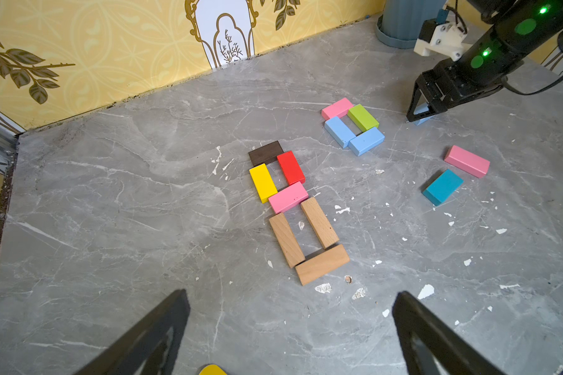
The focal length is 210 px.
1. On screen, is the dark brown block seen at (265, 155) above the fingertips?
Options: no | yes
yes
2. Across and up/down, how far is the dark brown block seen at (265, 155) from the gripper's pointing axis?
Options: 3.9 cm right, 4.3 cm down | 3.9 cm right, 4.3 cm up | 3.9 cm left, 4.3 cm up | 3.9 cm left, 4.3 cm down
3.9 cm left, 4.3 cm down
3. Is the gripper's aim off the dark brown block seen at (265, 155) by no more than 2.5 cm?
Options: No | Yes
No
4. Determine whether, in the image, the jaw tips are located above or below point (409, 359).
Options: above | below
above
